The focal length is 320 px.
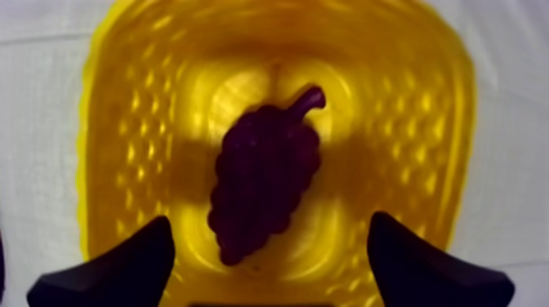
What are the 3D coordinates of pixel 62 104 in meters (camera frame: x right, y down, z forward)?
(-0.184, -0.042, 0.216)

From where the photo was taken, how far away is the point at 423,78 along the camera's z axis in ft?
0.51

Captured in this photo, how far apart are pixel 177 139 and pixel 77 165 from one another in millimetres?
108

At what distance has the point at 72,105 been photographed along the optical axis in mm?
217

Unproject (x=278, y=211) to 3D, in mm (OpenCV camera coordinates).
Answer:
(-3, 37, 206)

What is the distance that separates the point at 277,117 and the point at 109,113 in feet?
0.35

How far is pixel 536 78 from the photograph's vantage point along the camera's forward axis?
23.3 cm

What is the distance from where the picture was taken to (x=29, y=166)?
0.22 meters

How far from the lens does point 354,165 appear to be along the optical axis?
21.4 cm

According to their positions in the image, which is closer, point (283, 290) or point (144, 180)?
point (144, 180)

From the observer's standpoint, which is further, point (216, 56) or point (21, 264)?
point (21, 264)

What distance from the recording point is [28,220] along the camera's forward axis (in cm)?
22.6

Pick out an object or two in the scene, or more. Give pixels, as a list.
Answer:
- yellow basket (122, 106)

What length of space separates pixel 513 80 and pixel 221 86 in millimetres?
256

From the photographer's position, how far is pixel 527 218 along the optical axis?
0.25 metres

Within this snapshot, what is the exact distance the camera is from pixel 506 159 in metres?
0.24

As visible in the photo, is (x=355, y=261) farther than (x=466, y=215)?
No

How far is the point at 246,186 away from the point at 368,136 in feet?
0.28
